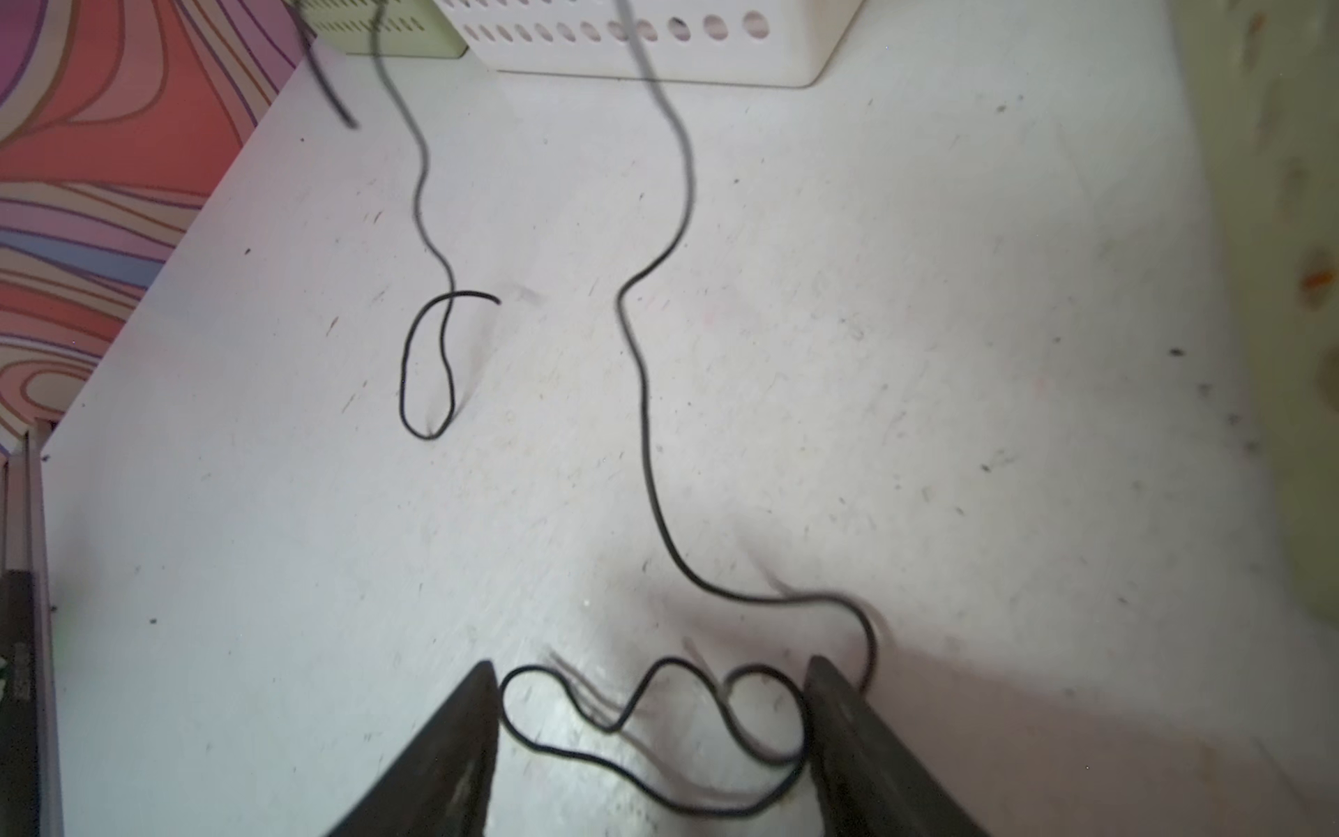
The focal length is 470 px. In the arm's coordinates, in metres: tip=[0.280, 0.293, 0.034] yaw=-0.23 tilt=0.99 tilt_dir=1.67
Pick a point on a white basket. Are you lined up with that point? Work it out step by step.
White basket: at (736, 42)
Going straight down, the gripper lands at: (677, 678)
Error right in the picture ~ 0.036 m
Error up in the picture ~ 0.169 m
Picture right, in the arm's axes = (cos(yaw), sin(yaw)) = (cos(-0.23), sin(-0.23)) = (0.974, -0.228)
Picture up, in the arm's axes = (-sin(yaw), cos(yaw)) = (0.228, 0.974)
Move = error right * picture right + error up * picture up = 0.036 * (0.974, -0.228) + 0.169 * (0.228, 0.974) = (0.074, 0.156) m
Goal = tip + move = (0.280, 0.293) + (0.074, 0.156) = (0.354, 0.449) m
Length of the move = sqrt(0.074**2 + 0.156**2) = 0.173 m
Lined up (within 0.02 m)? 0.173 >= 0.02, so no
